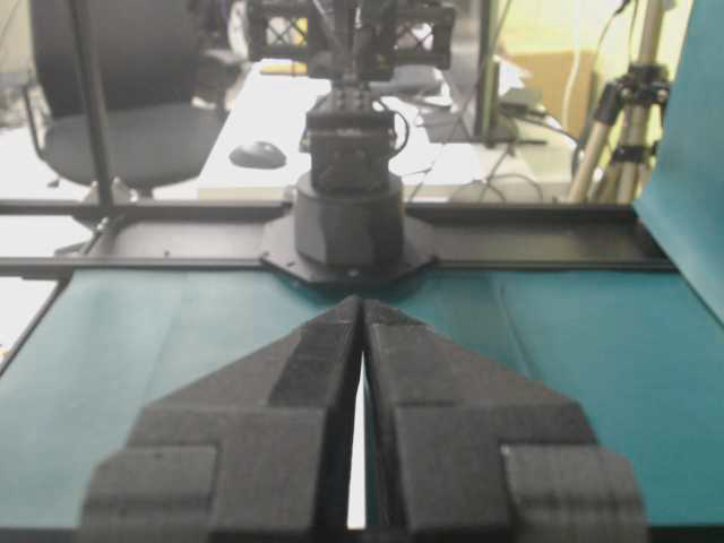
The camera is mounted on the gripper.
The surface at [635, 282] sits 23 inches from the camera.
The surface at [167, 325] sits 21 inches from the camera.
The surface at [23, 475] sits 15 inches from the camera.
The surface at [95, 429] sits 17 inches from the camera.
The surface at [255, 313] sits 21 inches from the camera.
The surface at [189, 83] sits 74 inches from the camera.
